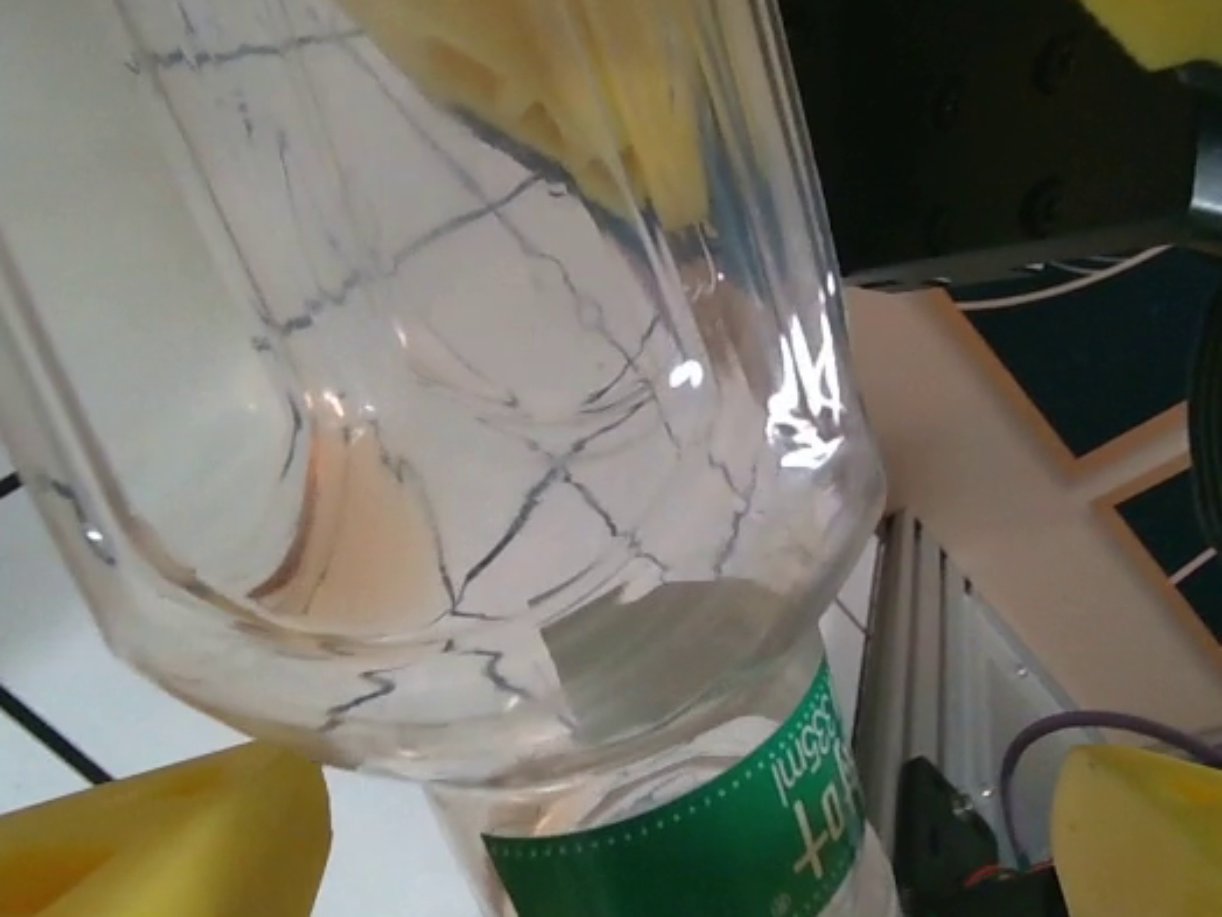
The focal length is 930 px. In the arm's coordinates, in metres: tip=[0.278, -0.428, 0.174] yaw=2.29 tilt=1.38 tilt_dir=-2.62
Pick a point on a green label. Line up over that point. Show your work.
Green label: pixel (651, 906)
Spot straight below the gripper: (690, 786)
Offset right in the picture ≈ -0.010 m
Offset up in the picture ≈ -0.016 m
Picture right, in the arm's axes = (cos(yaw), sin(yaw)) = (cos(2.29), sin(2.29)) = (-0.659, 0.752)
Picture up, in the arm's axes = (-sin(yaw), cos(yaw)) = (-0.752, -0.659)
Move = offset right × picture right + offset up × picture up = -0.010 × (-0.659, 0.752) + (-0.016) × (-0.752, -0.659) = (0.019, 0.003) m
Goal = tip + move = (0.278, -0.428) + (0.019, 0.003) = (0.297, -0.425) m
Distance to move = √(0.019² + 0.003²) = 0.019 m
Lined up to begin with (within 0.02 m)? 0.019 < 0.02, so yes
